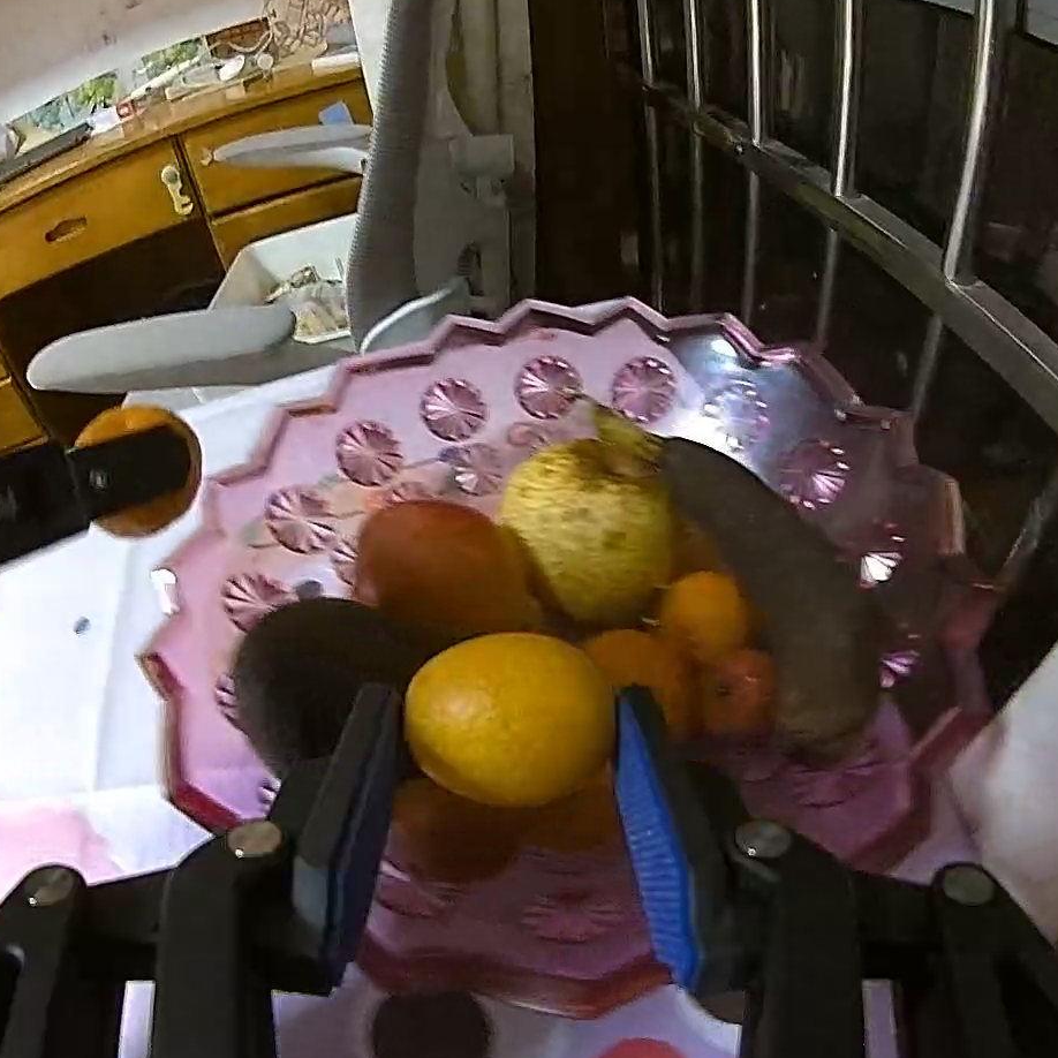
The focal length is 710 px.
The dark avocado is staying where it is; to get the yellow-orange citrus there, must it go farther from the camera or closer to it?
Farther.
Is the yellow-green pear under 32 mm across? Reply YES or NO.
NO.
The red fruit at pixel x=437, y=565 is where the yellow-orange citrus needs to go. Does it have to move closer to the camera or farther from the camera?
Farther.
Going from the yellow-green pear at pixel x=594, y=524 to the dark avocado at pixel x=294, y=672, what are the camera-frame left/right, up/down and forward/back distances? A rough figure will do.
Left by 85 mm, then down by 39 mm, then back by 52 mm.
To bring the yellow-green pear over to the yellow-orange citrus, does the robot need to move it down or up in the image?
Down.
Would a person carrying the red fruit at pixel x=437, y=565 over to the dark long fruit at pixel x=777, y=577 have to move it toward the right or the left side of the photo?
Right.
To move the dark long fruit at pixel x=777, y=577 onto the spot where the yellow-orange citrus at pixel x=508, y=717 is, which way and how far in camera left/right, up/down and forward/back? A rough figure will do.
Left by 87 mm, then down by 12 mm, then back by 109 mm.
